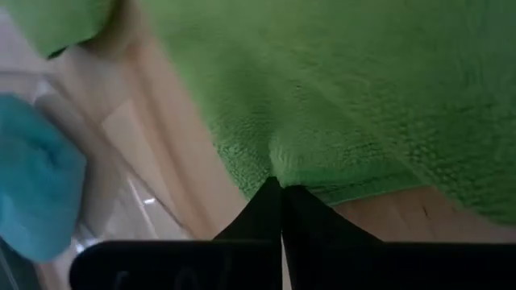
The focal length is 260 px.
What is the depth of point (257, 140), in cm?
11.6
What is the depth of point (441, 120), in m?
0.08
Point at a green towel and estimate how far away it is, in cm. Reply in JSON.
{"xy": [353, 92], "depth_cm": 9.3}
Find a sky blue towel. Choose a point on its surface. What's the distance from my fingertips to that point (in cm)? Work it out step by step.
Where the fingertips would meet: at (284, 192), depth ≈ 11.0 cm
Sky blue towel: at (42, 160), depth ≈ 17.7 cm
Ahead = object depth - fingertip depth = 17.7 - 11.0 = 6.7 cm
Right of the fingertips ≈ -15.9 cm
Down from the fingertips ≈ -1.0 cm
Total distance = √(ahead² + right² + down²) = √(6.7² + (-15.9)² + (-1.0)²) = 17.3 cm
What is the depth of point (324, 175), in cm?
10.2
